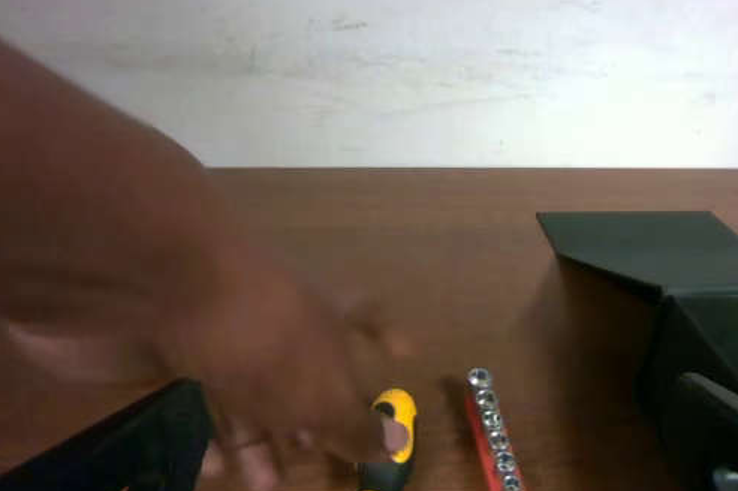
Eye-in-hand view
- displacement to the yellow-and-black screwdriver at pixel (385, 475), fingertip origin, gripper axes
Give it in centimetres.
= left 2.9, then down 15.1, then forward 9.8
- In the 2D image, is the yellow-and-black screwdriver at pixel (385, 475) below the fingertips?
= yes
